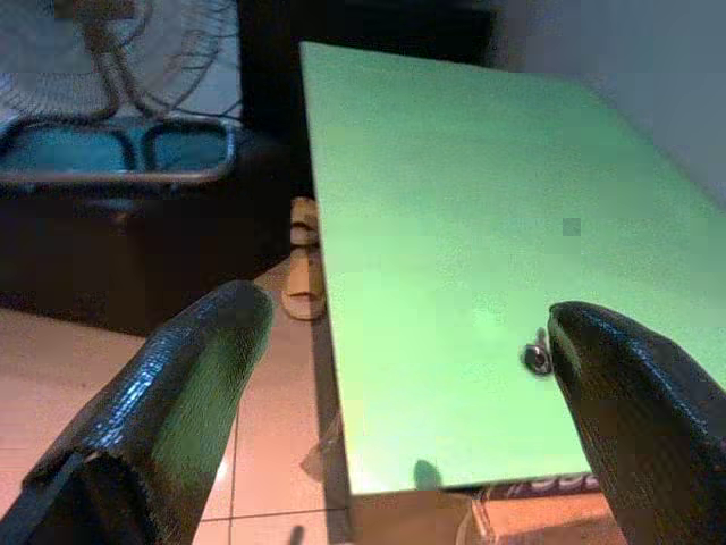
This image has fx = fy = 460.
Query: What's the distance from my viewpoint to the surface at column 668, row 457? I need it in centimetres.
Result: 6.4 cm.
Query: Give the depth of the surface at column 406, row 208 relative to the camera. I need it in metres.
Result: 0.408 m.
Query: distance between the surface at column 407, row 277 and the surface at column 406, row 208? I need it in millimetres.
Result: 86 mm.
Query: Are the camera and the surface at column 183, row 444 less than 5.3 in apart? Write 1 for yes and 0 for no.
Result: 1
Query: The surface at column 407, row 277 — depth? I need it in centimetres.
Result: 34.9 cm.
